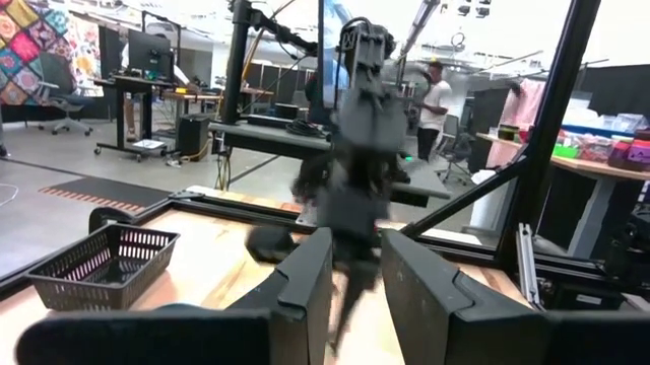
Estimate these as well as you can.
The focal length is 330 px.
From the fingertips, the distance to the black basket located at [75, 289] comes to 39.9 cm.
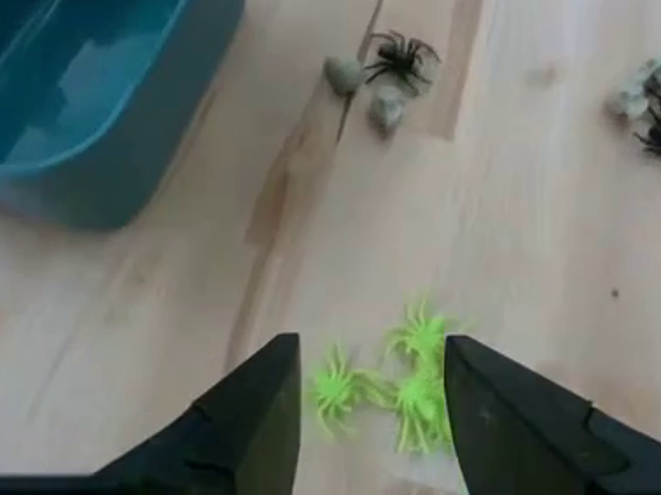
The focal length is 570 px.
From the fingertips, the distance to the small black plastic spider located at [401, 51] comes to 17.0 cm.
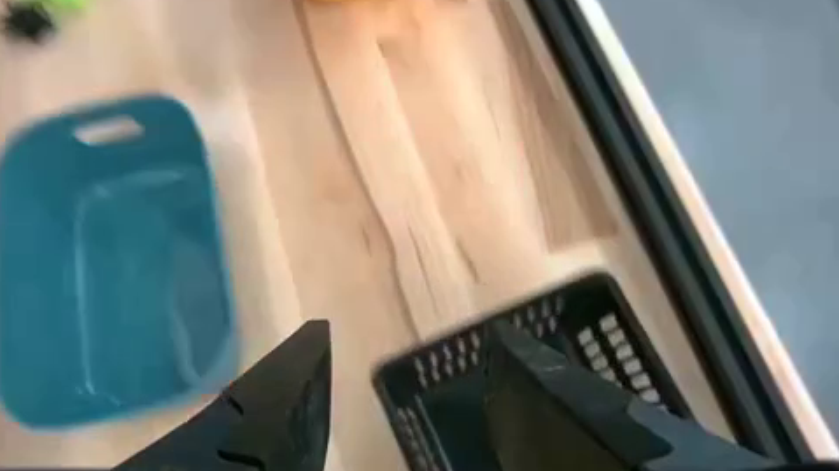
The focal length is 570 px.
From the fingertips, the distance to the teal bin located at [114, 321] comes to 24.4 cm.
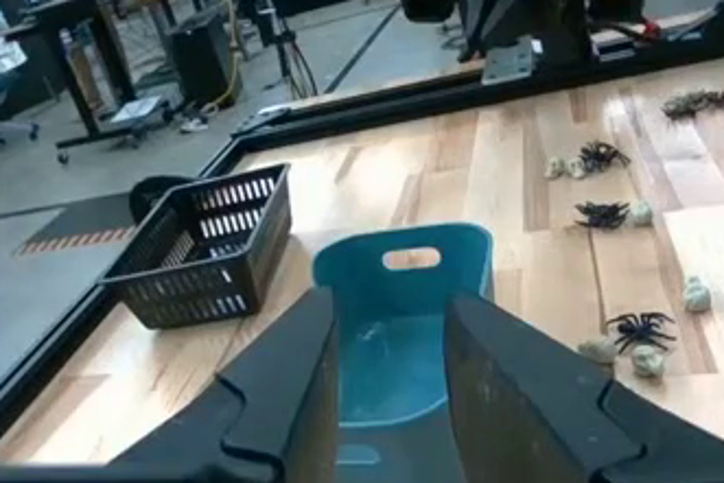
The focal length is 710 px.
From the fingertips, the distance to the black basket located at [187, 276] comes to 36.9 cm.
